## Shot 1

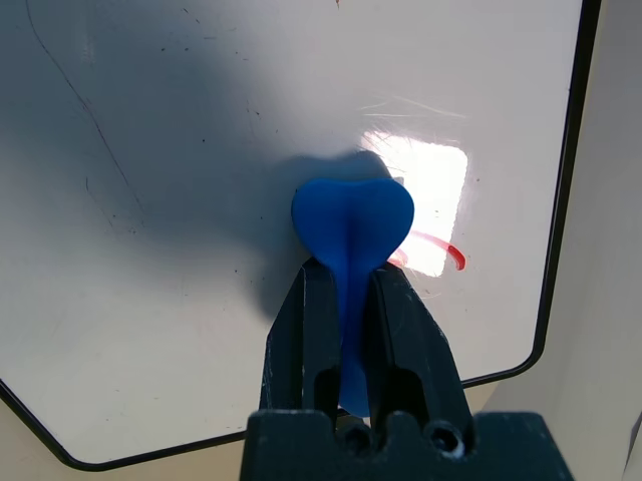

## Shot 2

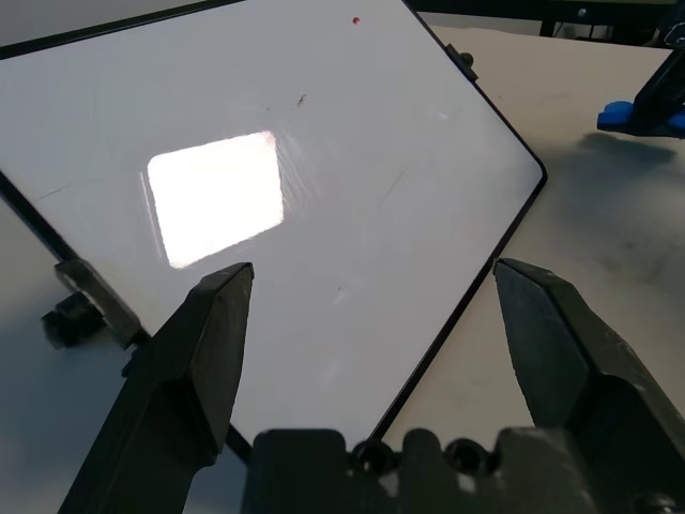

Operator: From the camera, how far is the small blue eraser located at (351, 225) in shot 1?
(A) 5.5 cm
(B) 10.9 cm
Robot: B
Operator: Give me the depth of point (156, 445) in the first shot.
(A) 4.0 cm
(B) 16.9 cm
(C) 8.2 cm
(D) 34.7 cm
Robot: B
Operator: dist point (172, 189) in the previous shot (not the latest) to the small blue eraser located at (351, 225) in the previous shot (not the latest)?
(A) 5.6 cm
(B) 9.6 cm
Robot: A
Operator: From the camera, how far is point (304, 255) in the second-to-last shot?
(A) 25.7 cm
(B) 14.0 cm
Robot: B
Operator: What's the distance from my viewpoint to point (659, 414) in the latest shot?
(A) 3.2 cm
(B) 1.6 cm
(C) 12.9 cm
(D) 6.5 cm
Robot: D
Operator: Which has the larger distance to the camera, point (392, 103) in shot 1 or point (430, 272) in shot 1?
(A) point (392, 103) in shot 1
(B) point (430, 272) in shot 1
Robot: B
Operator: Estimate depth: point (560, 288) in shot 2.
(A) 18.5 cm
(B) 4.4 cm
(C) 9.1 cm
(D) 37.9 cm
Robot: C
